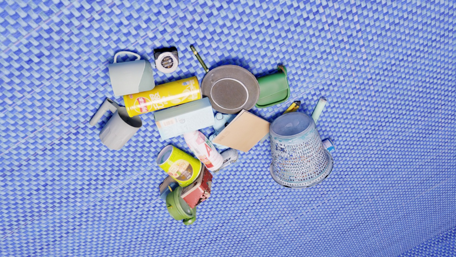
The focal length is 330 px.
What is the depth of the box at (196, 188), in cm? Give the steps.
Edge pixels: (211, 173), (186, 203)
True size across the line of sight ≈ 13.3 cm
Size in the image = sqrt((211 - 186)^2 + (203 - 173)^2) = 39 px
Distance from the camera = focal length * true size / size in the image = 330 * 13.3 / 39 = 112.5 cm
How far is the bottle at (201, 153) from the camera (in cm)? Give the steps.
Edge pixels: (190, 132), (219, 168)
True size across the line of sight ≈ 15.6 cm
Size in the image = sqrt((219 - 190)^2 + (168 - 132)^2) = 46 px
Distance from the camera = focal length * true size / size in the image = 330 * 15.6 / 46 = 111.9 cm
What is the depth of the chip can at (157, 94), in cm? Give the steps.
Edge pixels: (124, 106), (199, 86)
True size across the line of sight ≈ 22.2 cm
Size in the image = sqrt((199 - 124)^2 + (106 - 86)^2) = 78 px
Distance from the camera = focal length * true size / size in the image = 330 * 22.2 / 78 = 93.9 cm
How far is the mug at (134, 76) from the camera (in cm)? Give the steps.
Edge pixels: (109, 73), (153, 73)
True size across the line of sight ≈ 11.6 cm
Size in the image = 153 - 109 = 44 px
Distance from the camera = focal length * true size / size in the image = 330 * 11.6 / 44 = 87.0 cm
